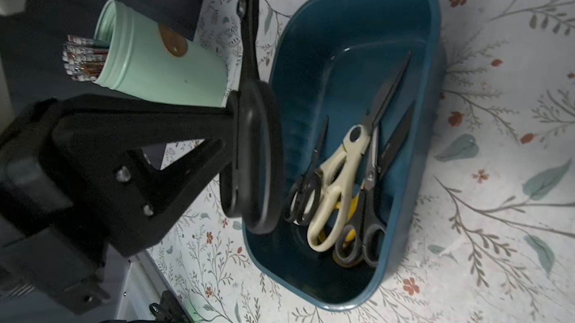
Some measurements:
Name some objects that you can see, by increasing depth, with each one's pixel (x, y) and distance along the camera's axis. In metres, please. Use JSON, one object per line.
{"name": "black-handled scissors", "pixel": [359, 237], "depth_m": 0.244}
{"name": "white-handled scissors", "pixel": [339, 171], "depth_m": 0.291}
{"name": "black-handled scissors", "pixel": [302, 201], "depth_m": 0.293}

